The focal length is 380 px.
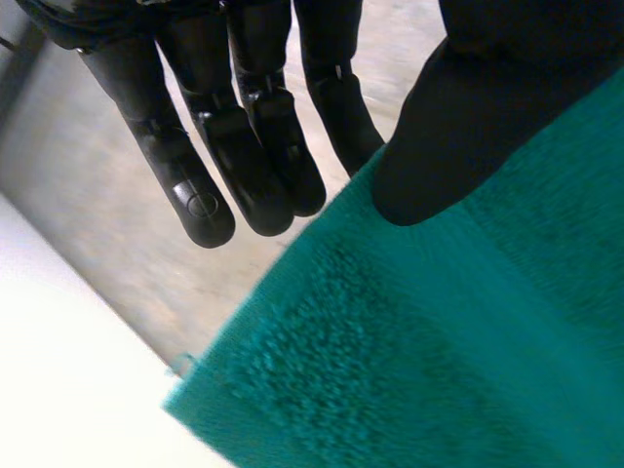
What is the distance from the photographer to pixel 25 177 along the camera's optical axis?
39.70 inches

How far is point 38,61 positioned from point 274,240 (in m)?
0.997

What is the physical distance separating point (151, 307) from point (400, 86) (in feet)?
1.975

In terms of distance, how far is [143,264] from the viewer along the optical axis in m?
0.768

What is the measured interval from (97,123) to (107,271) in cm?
37.6

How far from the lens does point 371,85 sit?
0.628 m

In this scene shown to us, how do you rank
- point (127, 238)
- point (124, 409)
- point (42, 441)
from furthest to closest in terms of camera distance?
1. point (127, 238)
2. point (124, 409)
3. point (42, 441)

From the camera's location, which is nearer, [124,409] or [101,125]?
[124,409]

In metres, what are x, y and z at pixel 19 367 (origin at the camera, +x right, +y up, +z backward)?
(-0.460, -0.203, -0.593)

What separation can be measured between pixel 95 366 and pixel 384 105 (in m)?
0.655

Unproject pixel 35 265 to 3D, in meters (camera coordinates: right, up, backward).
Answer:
(-0.602, -0.062, -0.823)

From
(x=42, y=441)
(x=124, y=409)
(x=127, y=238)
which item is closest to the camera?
(x=42, y=441)

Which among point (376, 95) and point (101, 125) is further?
point (101, 125)

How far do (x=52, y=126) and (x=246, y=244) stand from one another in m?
0.725

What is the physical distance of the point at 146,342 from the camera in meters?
0.728

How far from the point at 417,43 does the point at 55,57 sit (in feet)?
3.356

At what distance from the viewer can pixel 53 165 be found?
0.964 metres

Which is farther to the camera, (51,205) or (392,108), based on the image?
(51,205)

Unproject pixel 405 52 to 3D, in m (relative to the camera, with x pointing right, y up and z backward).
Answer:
(0.148, 0.299, -0.613)

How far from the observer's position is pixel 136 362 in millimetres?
696

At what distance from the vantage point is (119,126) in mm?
886

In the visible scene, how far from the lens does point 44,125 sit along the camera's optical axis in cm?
101.7

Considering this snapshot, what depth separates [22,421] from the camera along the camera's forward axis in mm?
526
